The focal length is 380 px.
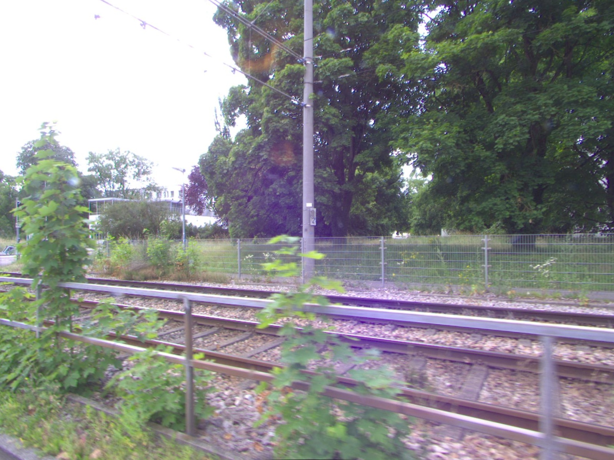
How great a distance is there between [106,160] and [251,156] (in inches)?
2863

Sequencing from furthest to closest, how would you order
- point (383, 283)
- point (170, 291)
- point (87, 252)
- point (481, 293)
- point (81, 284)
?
point (170, 291), point (383, 283), point (481, 293), point (87, 252), point (81, 284)

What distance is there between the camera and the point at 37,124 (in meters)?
3.58

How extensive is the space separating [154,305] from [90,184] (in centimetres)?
6854

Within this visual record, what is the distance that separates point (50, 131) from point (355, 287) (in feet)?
27.1

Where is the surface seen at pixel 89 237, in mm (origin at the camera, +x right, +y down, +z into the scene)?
(-2111, 76, 3670)

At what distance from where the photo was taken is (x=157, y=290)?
1142 centimetres

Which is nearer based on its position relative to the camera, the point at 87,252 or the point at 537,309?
the point at 87,252

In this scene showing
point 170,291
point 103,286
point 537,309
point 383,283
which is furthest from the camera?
point 170,291

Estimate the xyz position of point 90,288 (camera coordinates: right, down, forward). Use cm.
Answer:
(-173, 45, 301)

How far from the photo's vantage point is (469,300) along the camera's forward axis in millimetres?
8416

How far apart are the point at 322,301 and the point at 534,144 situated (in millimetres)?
9343

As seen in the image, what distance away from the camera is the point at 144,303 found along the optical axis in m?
8.77

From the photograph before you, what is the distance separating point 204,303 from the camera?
865 cm

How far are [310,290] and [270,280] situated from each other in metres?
2.01

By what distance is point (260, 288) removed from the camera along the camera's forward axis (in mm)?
11204

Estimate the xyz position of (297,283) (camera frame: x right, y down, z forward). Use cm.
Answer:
(-28, 162, 1173)

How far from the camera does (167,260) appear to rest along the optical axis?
1423 cm

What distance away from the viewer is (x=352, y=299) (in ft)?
27.4

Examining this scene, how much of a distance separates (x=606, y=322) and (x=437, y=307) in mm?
2629

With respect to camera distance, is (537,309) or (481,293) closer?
(537,309)

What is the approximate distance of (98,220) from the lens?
343 cm

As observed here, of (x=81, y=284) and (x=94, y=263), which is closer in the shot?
(x=81, y=284)
